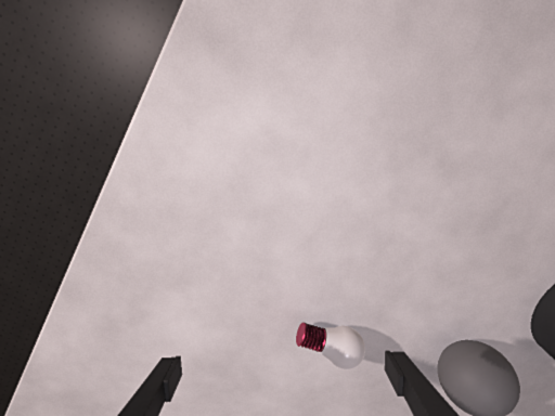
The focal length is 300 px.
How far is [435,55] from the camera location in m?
0.166

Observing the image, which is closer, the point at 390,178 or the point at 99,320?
the point at 390,178

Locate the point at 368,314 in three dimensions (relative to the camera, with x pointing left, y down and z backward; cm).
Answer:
(-6.9, 8.1, -22.9)

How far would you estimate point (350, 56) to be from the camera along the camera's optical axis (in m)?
0.165

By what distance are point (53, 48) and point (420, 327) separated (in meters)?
1.055

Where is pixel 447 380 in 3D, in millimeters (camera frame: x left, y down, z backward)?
(-121, 123, -214)

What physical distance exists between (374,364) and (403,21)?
0.802 ft

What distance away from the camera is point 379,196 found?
0.195m

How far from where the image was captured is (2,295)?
108.8 centimetres

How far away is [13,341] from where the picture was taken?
3.822 ft

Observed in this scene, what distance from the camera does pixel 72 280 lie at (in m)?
0.213

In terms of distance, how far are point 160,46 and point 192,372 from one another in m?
0.841

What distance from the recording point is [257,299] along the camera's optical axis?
222mm

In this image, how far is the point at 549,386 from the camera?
0.260m

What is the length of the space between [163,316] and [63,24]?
929 millimetres

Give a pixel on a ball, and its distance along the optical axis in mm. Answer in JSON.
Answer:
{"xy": [478, 378], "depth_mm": 200}

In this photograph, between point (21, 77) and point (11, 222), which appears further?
point (11, 222)

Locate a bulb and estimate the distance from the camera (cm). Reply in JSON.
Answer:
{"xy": [333, 343], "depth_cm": 21.0}

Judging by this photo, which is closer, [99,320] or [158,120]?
[158,120]
